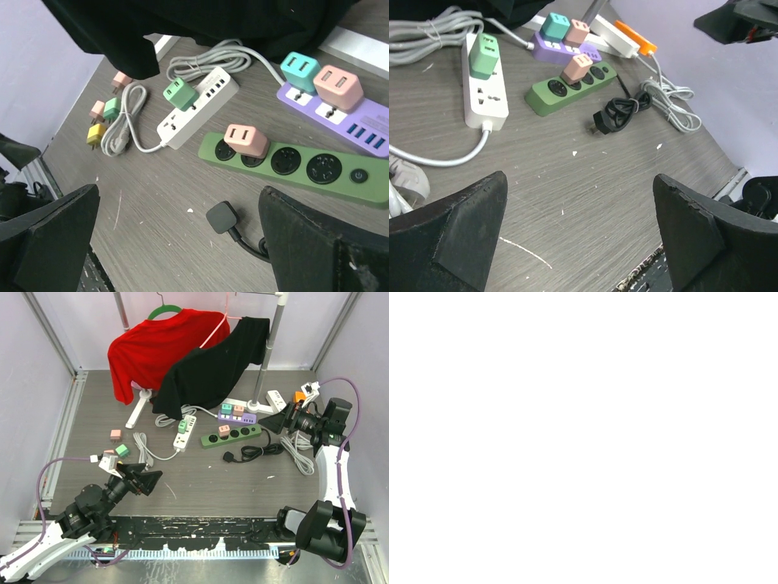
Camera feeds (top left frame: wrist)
Would the pink plug near (245, 139) remain out ahead of the end effector after it moves 200 millimeters forward? No.
Forward distance along the approach axis, fingertips to the teal plug near (300, 68)? Tell me briefly. About 200 millimeters, forward only.
Which direction and how far sideways to align the fingertips with the pink plug near (245, 139)? Tell me briefly. For the pink plug near (245, 139): 78 millimeters right.
